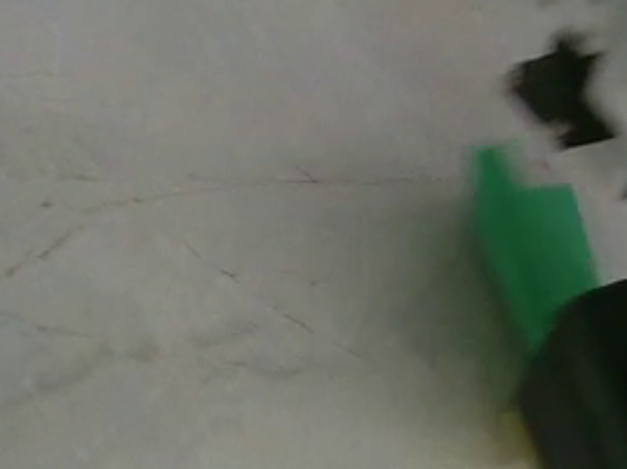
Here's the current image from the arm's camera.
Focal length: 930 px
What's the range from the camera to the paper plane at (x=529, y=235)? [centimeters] 27 cm.
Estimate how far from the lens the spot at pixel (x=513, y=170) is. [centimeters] 28 cm, roughly.
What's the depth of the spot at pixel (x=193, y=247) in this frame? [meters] 0.23 m, roughly.
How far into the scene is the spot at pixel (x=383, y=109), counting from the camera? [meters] The spot at pixel (x=383, y=109) sits about 0.28 m away.
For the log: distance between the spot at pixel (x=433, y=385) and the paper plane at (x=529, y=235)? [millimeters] roughly 53 mm
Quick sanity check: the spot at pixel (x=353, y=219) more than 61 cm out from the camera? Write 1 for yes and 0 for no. 0
